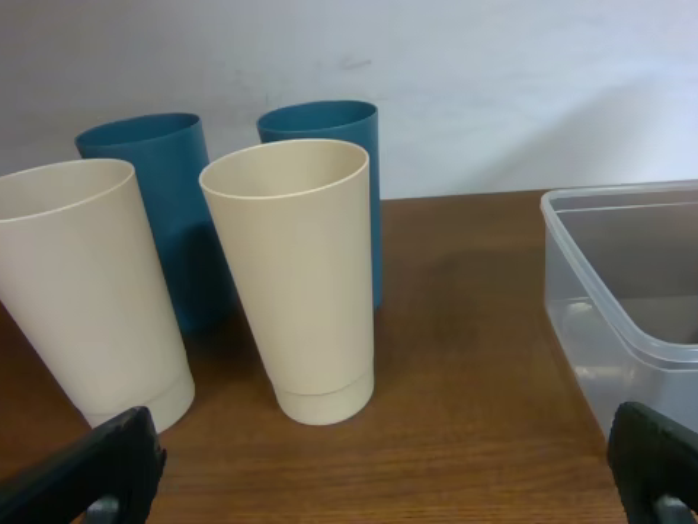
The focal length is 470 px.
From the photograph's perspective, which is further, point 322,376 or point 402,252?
point 402,252

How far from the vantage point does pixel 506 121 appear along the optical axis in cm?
56.1

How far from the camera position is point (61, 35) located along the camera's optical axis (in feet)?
1.853

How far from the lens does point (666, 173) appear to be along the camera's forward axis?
575 mm

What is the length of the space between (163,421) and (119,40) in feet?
1.480

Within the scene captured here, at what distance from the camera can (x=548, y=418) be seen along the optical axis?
29.1 centimetres

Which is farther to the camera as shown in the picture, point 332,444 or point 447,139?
point 447,139

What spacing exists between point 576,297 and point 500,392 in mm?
85

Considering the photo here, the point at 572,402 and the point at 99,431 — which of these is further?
the point at 572,402

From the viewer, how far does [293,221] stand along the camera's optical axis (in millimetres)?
223

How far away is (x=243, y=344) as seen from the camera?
398 millimetres

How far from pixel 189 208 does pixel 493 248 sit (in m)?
0.295

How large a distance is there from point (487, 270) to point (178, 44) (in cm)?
43.1

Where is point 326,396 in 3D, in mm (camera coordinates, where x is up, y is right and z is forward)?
(-85, -13, 300)

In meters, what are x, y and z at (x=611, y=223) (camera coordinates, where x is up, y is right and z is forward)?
(0.030, 0.203, 0.347)

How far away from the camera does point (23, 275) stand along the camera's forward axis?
0.244 metres

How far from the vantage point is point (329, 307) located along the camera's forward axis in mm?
259

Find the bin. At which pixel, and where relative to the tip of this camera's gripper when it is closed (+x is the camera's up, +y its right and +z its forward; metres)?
(607, 315), offset (0.007, 0.121, 0.130)
